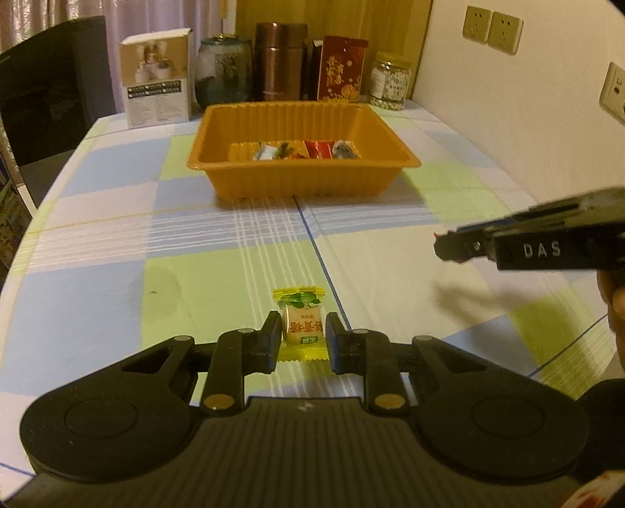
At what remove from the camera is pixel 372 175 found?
0.341 m

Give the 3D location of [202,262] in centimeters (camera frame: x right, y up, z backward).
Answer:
(-10.3, -1.5, -27.7)

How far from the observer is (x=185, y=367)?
79 mm

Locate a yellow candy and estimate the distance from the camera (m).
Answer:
(301, 326), 0.156 m

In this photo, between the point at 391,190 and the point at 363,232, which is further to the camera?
the point at 391,190

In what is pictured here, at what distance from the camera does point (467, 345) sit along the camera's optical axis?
0.761 feet

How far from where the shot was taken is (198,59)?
463mm

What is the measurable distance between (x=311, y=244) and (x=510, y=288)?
0.805 ft

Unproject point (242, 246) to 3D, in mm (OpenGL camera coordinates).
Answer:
(-65, 1, -298)

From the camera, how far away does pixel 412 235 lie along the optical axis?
1.090 ft

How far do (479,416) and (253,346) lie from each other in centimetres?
7.7

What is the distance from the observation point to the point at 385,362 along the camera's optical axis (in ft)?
0.259

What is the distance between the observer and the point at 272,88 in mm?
550

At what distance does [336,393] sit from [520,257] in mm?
161

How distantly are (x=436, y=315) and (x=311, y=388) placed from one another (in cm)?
13.8

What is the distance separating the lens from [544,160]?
404 millimetres

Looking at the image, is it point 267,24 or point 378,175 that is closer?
point 378,175
